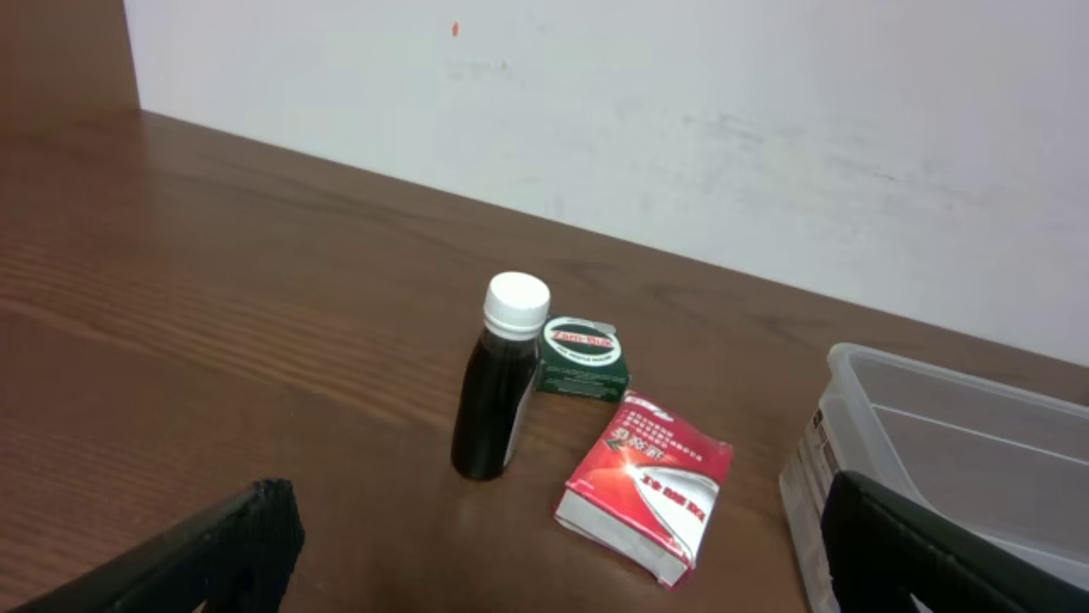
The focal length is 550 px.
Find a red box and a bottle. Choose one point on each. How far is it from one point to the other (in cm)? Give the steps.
Red box: pixel (637, 503), depth ~ 26.8 cm
Bottle: pixel (497, 385), depth ~ 26.7 cm
Difference in the image plane ~ 8.9 cm
Depth difference = 26.8 - 26.7 = 0.1 cm
Straight-line distance = sqrt(difference in the image plane**2 + depth difference**2) = sqrt(8.9**2 + 0.1**2) = 8.9 cm
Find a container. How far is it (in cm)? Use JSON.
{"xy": [970, 443], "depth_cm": 32.5}
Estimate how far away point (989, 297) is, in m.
0.59
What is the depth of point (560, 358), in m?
0.36
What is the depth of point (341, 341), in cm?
37.6
